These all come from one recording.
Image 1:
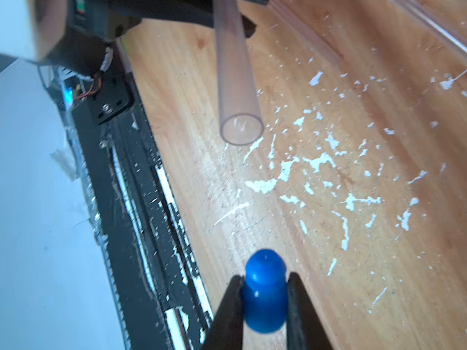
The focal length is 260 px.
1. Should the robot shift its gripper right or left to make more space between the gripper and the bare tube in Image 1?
left
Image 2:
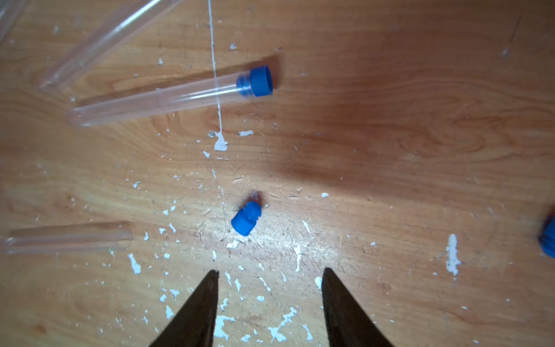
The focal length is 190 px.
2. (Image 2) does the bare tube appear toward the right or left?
left
